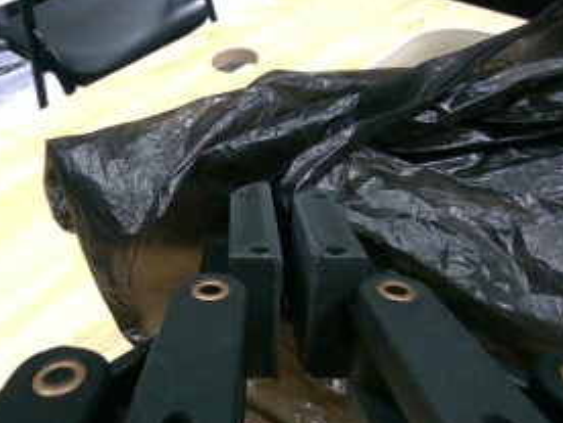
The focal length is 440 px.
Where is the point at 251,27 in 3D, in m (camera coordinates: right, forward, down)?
(-0.035, 0.509, -0.213)

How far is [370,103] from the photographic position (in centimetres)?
13.9

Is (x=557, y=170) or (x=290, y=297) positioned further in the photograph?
(x=557, y=170)

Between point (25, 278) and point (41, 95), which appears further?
point (41, 95)

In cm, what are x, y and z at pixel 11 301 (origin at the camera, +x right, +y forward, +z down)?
(-17.8, 27.5, 5.9)

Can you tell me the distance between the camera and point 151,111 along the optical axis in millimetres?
408

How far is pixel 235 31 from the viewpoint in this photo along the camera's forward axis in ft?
1.651

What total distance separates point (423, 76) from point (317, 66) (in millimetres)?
316

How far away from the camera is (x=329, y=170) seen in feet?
0.396

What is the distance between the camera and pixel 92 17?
91.5 centimetres

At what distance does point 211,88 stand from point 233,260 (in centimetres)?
37.7

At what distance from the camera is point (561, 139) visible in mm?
138

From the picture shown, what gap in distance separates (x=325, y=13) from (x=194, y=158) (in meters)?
0.465

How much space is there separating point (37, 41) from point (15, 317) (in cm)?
68.7

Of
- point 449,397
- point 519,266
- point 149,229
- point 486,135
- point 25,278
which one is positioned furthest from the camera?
point 25,278

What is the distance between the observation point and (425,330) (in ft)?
0.211

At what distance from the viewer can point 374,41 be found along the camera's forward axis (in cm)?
47.5

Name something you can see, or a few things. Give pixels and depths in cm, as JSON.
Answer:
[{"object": "crinkled bag", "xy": [415, 146], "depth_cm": 13.6}]
